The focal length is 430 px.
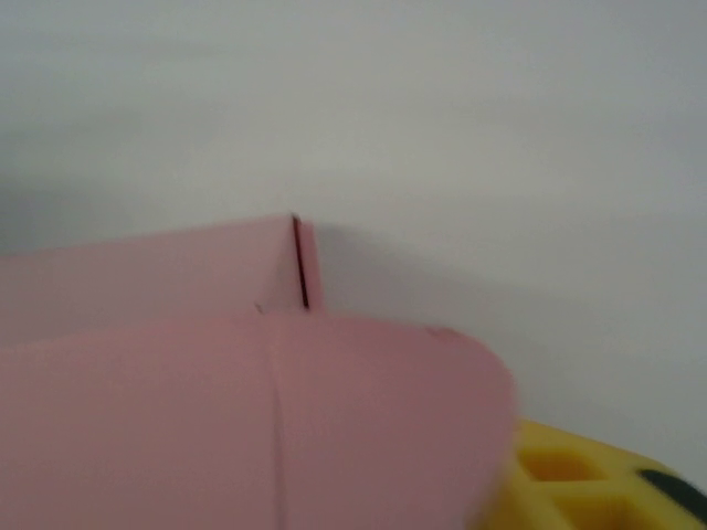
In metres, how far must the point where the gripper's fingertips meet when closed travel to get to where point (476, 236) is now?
0.130

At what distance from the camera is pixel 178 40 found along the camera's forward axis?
0.958 ft

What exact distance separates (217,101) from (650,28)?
290 millimetres

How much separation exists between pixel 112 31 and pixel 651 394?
380mm

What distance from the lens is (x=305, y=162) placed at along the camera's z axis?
22.8 centimetres

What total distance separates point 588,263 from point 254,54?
0.236 metres

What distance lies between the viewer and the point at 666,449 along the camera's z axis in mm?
150

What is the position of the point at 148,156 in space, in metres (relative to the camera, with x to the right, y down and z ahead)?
(-0.113, -0.059, 0.233)

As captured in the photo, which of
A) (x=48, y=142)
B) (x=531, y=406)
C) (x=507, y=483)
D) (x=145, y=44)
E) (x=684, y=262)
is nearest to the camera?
(x=507, y=483)

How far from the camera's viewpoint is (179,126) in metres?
0.246

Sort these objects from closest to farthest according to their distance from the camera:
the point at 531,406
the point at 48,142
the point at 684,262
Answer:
the point at 531,406, the point at 684,262, the point at 48,142

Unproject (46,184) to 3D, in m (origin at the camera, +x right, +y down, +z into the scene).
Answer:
(-0.162, -0.042, 0.224)

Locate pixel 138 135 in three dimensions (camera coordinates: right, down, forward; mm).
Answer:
(-123, -73, 243)

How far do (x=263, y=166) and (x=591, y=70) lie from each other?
211 millimetres

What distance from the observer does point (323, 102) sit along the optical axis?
0.254 meters

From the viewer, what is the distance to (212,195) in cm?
21.7

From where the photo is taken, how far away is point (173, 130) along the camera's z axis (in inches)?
9.59

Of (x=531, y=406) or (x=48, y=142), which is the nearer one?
(x=531, y=406)

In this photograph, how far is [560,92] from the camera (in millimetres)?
255

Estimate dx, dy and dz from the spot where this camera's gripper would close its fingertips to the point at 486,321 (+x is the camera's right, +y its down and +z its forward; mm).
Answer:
(53, -12, 84)

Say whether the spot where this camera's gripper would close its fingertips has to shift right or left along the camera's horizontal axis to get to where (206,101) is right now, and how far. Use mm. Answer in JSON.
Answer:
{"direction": "left", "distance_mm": 91}

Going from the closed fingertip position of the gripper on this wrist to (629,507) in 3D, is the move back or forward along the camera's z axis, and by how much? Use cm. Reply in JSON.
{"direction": "back", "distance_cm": 3.6}

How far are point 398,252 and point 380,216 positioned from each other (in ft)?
0.071

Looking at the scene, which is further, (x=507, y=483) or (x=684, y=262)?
(x=684, y=262)

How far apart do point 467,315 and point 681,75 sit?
8.65 inches

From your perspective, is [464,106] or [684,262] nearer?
[684,262]

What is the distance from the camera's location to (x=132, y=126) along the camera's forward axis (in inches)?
9.71
